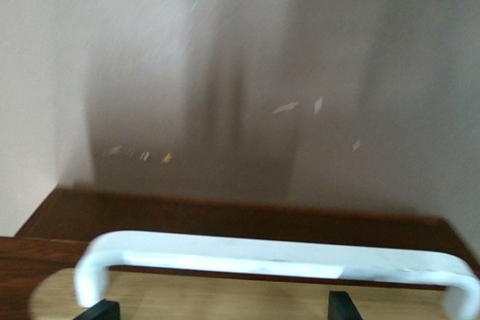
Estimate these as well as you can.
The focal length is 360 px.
Looking at this frame, how far are the fingertips from the white handle near (135, 248) (centimetres)? Just the number. 5.2
